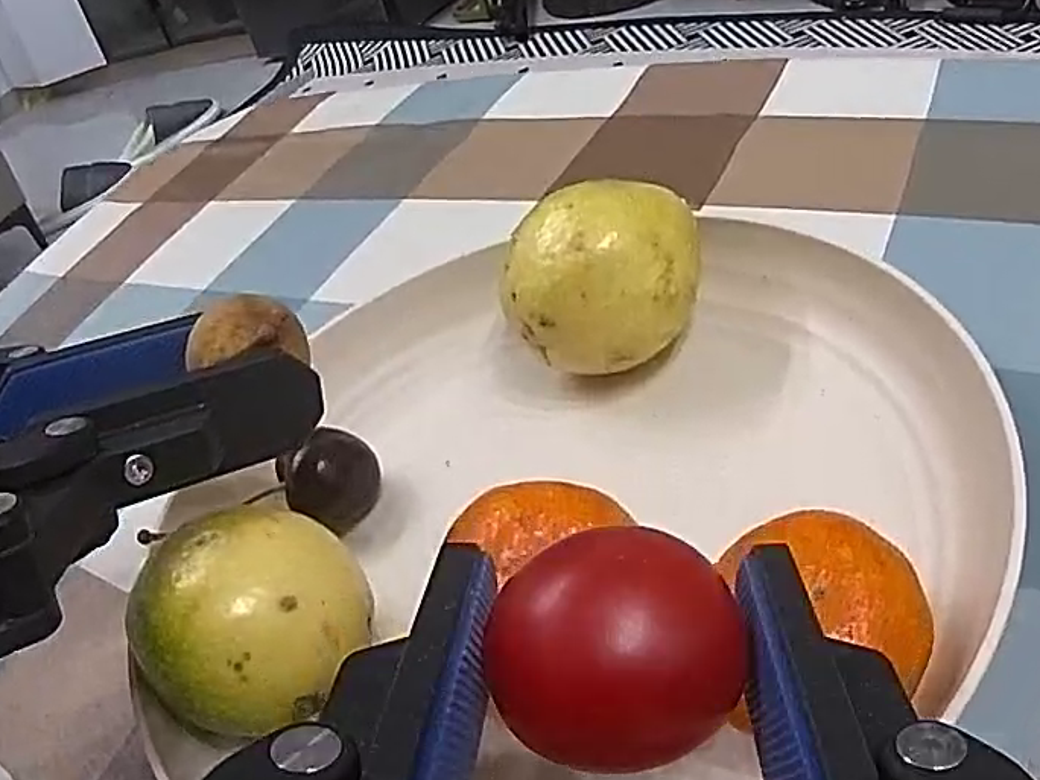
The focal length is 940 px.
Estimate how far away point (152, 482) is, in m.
0.156
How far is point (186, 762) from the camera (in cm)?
17.3
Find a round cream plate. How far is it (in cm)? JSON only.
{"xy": [817, 380], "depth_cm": 24.2}
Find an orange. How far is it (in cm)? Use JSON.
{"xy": [522, 517], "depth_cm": 18.3}
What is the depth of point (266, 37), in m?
2.358
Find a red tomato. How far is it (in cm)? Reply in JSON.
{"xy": [615, 648], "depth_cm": 10.5}
